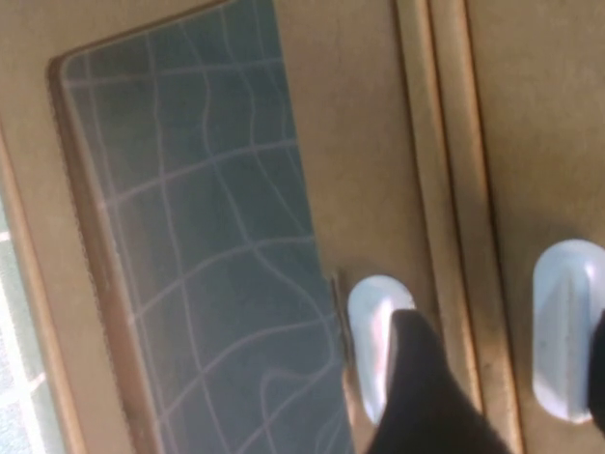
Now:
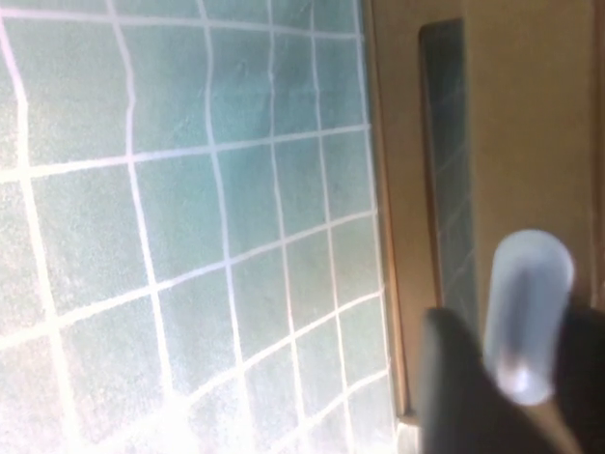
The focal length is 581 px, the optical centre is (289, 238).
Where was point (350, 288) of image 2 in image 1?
out of view
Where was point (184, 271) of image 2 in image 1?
out of view
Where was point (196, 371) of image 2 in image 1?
out of view
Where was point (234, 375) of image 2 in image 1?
out of view
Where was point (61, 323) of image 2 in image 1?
out of view
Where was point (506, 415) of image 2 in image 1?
on the gripper
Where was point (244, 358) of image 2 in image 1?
out of view
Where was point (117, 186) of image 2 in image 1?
out of view
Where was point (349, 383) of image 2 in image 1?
out of view
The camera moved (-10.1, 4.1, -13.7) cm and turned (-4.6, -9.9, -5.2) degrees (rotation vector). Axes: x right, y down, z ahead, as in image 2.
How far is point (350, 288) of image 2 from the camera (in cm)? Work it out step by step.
Same point in image 1: out of view, so can't triangulate
Depth: about 33.6 cm
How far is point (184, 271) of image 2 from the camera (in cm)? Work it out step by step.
Same point in image 1: out of view, so can't triangulate
Depth: about 23.9 cm
